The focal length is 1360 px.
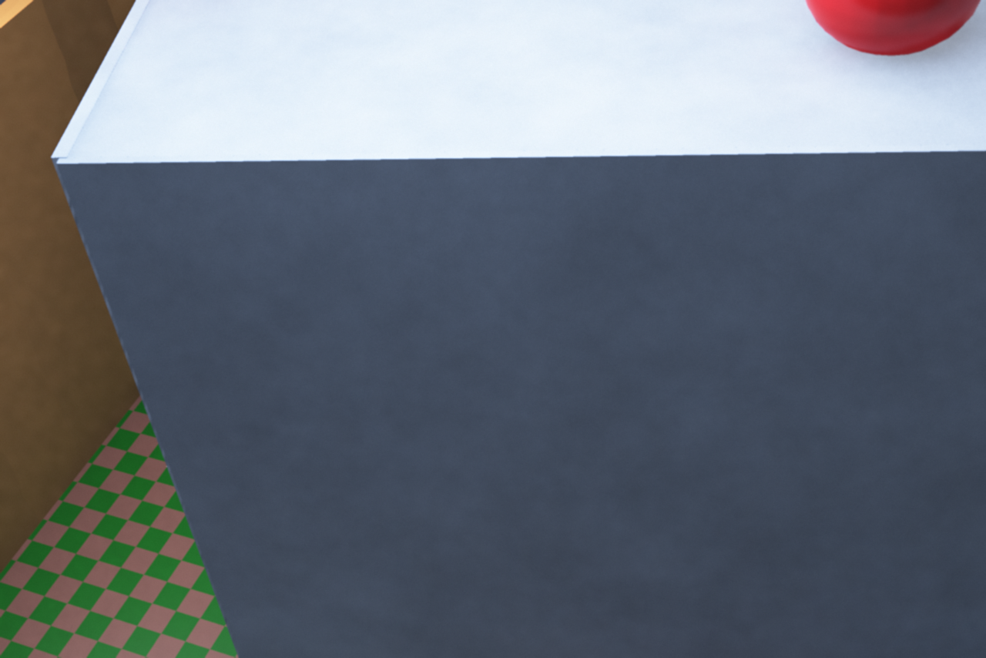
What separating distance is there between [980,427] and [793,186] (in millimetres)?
164

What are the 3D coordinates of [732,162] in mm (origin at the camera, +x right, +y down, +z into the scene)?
(92, -64, 522)

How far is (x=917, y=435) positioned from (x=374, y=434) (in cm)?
25.1

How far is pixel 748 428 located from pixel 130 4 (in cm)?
67.4

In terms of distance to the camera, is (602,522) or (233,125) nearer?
(233,125)

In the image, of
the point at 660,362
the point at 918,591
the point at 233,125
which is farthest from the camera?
the point at 918,591

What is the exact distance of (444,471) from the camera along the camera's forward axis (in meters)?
0.664

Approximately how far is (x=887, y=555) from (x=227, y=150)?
0.378 metres

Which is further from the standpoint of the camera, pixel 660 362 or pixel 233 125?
pixel 660 362

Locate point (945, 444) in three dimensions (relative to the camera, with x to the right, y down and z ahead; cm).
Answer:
(20.6, 5.3, 61.9)

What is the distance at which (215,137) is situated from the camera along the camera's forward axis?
55.7cm

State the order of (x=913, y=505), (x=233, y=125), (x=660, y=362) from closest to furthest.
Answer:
(x=233, y=125) < (x=660, y=362) < (x=913, y=505)

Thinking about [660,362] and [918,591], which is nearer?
[660,362]

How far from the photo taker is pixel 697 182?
53.0 centimetres

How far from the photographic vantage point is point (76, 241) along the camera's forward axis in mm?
1068

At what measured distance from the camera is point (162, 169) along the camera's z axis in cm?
55.0

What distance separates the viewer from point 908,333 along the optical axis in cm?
57.4

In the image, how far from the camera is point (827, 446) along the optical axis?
2.057ft

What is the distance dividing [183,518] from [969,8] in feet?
2.491

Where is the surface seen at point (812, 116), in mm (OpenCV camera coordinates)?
(125, -83, 533)

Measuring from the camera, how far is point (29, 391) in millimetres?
1051

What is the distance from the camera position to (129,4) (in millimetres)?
1071

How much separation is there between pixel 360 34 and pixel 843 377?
0.262 m
